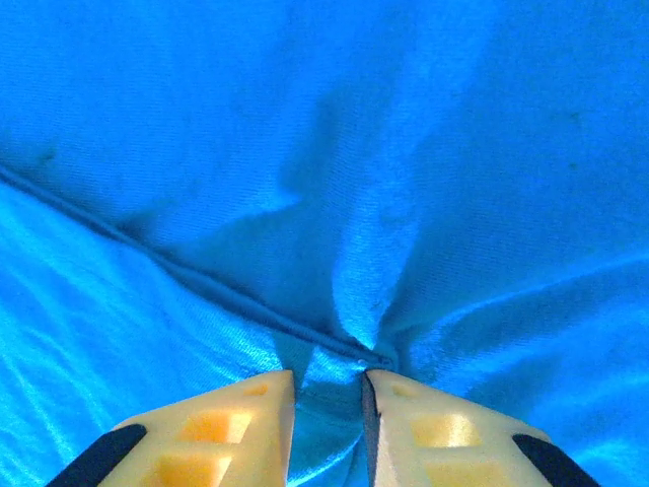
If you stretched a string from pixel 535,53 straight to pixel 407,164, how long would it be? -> Roughly 2.6 cm.
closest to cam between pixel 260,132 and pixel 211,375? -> Pixel 260,132.
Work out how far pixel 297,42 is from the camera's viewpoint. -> Roughly 7.0 cm.
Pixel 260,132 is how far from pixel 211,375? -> Roughly 6.2 cm.
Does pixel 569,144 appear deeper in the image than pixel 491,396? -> No.
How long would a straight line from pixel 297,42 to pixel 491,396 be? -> Roughly 8.2 cm.
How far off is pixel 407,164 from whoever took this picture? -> Roughly 7.4 cm.
